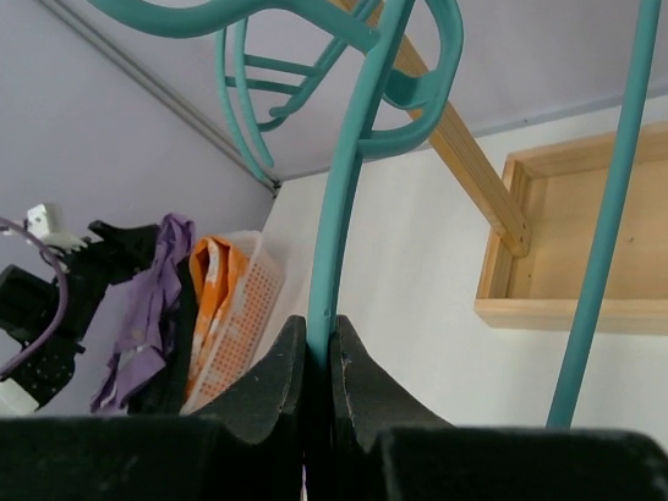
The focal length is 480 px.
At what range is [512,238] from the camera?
0.584 m

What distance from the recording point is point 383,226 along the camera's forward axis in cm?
81.9

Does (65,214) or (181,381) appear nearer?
(181,381)

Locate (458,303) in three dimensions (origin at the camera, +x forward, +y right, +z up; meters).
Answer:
(0.639, 0.166, -0.071)

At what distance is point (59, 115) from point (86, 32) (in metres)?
0.165

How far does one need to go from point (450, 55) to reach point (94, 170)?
90.9 centimetres

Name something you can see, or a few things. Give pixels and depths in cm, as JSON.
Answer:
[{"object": "orange lattice basket", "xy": [253, 309], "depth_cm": 84.5}]

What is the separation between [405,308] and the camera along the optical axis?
2.273 feet

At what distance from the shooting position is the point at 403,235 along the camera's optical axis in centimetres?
77.7

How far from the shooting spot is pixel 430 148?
848 mm

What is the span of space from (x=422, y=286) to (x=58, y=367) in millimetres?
481

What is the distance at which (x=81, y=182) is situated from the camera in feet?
2.891

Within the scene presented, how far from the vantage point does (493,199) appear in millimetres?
547

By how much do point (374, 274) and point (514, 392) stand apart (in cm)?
30.2

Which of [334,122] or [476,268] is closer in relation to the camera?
[476,268]

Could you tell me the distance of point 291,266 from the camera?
0.928 m

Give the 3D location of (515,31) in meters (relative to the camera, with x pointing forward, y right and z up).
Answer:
(0.632, 0.240, 0.290)

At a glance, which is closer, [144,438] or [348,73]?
[144,438]
